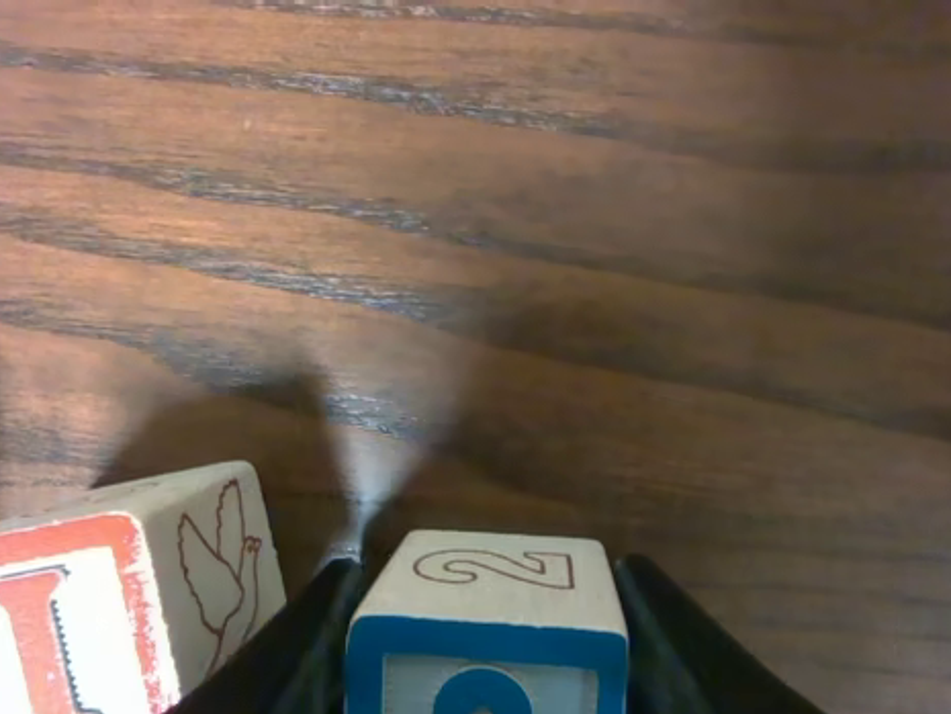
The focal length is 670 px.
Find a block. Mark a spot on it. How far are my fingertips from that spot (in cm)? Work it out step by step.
Where the fingertips would meet: pixel (481, 609), depth ≈ 9.5 cm
Block: pixel (485, 635), depth ≈ 6.9 cm
Ahead = object depth - fingertip depth = 6.9 - 9.5 = -2.6 cm
Right of the fingertips ≈ 0.1 cm
Down from the fingertips ≈ -0.7 cm
Total distance = √(ahead² + right² + down²) = √((-2.6)² + 0.1² + (-0.7)²) = 2.7 cm
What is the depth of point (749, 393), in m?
0.095
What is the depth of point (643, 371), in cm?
9.6
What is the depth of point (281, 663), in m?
0.068
